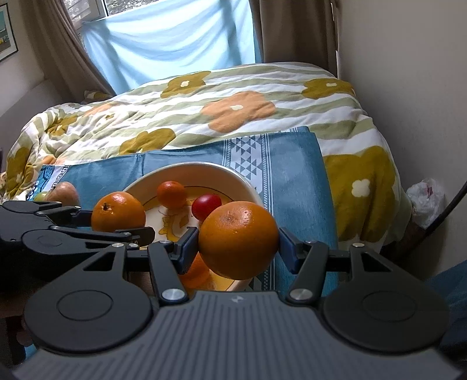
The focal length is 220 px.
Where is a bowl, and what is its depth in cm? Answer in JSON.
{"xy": [201, 178], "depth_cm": 27.9}
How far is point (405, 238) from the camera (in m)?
0.513
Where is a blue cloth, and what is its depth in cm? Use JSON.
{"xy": [164, 39], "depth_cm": 127.9}
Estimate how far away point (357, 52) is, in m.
0.850
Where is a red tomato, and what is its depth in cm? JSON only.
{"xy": [205, 203], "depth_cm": 23.6}
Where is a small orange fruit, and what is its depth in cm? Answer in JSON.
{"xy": [239, 235], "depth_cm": 11.6}
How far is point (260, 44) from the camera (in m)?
1.227
